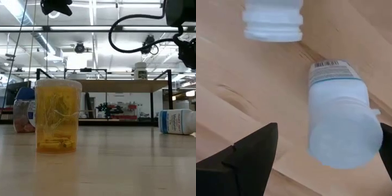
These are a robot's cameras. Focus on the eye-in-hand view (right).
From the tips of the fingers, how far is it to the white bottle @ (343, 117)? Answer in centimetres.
The separation between the fingertips and the white bottle @ (343, 117) measures 2.6 cm.

